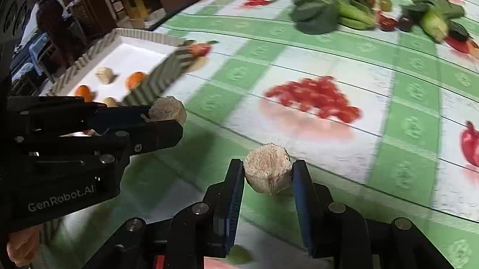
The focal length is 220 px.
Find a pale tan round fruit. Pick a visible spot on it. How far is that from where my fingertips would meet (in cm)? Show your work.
Where the fingertips would meet: pixel (268, 170), depth ≈ 12.9 cm
Pale tan round fruit: pixel (267, 173), depth ≈ 11.0 cm
Ahead = object depth - fingertip depth = 11.0 - 12.9 = -1.9 cm
Right of the fingertips ≈ -0.1 cm
Down from the fingertips ≈ -0.4 cm
Total distance = sqrt(ahead^2 + right^2 + down^2) = sqrt((-1.9)^2 + (-0.1)^2 + (-0.4)^2) = 1.9 cm
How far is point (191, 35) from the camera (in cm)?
35.2
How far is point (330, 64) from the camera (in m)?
0.240
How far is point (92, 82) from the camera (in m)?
0.300
